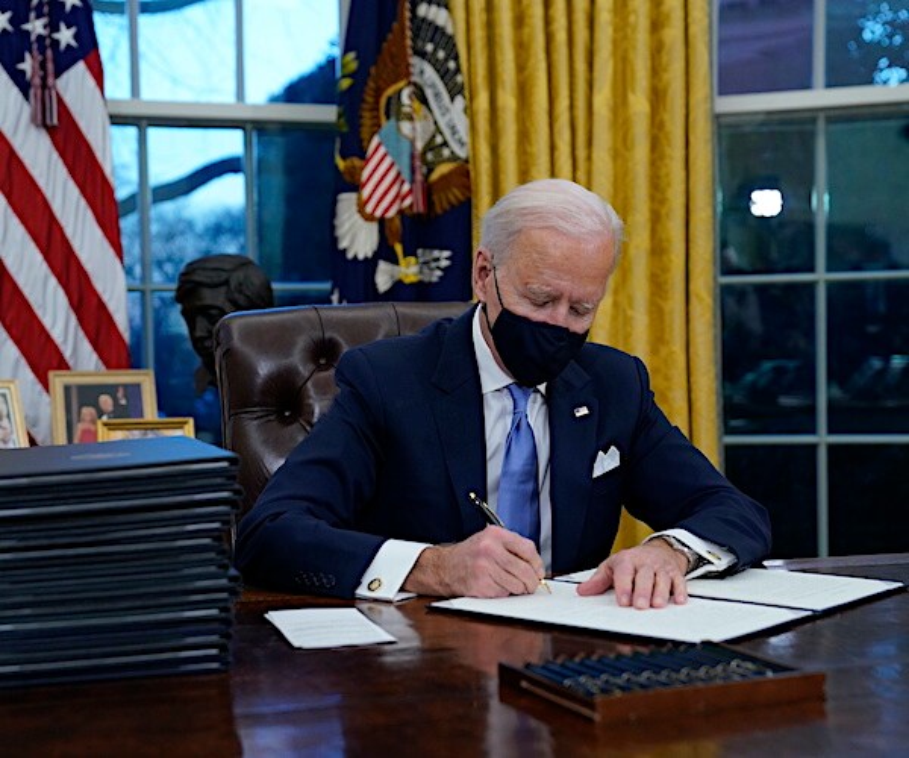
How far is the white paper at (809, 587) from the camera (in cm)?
159.4
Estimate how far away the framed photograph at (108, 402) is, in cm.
301.0
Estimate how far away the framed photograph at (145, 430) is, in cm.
287.1
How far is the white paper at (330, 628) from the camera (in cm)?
137.6
